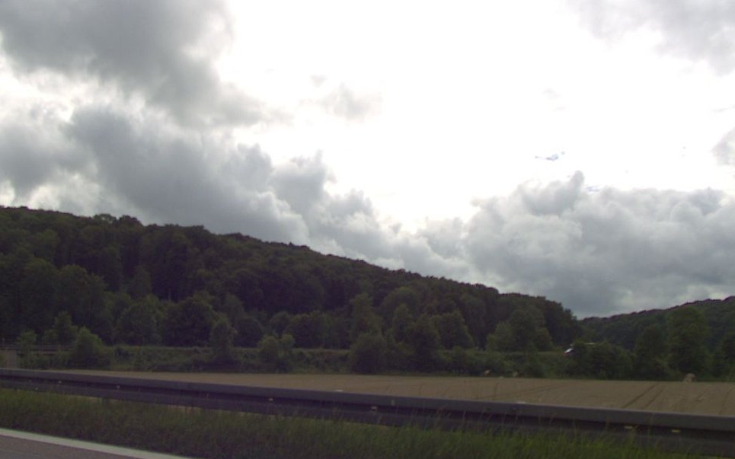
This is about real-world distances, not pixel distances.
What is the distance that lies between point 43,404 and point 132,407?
52.6 inches

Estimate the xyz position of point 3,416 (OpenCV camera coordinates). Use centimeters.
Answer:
(-517, 255, 999)

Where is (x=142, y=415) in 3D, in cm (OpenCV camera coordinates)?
(-280, 221, 897)

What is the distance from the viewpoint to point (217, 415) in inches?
337

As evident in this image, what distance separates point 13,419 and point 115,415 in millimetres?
2013

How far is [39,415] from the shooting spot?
9581 millimetres

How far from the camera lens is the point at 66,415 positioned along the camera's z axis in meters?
9.20

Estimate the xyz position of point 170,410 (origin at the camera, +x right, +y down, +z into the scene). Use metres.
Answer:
(-2.46, 2.17, 9.08)

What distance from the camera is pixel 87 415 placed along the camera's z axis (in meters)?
9.14

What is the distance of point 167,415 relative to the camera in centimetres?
874

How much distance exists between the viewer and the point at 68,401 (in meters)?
9.52

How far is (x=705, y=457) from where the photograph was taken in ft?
19.2

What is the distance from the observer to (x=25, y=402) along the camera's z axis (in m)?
9.89

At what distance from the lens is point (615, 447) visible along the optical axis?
602 centimetres
